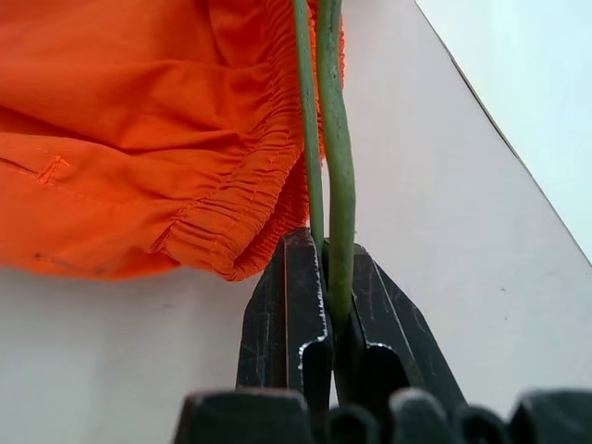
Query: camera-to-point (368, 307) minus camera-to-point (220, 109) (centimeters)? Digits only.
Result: -6.6
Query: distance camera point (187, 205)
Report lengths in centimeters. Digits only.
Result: 11.1
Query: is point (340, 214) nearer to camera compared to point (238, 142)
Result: yes
